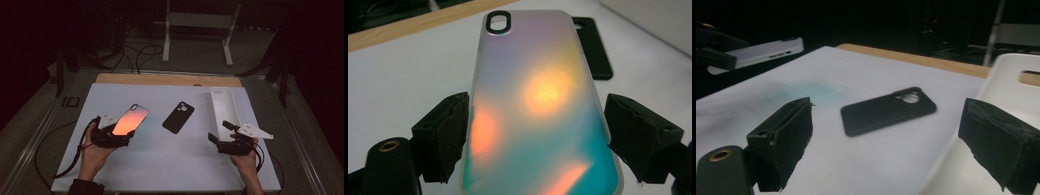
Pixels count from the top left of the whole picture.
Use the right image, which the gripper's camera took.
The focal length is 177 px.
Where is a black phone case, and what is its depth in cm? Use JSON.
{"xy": [887, 110], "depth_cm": 30.9}
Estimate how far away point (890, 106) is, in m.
0.318
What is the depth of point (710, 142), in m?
0.318
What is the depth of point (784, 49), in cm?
30.3
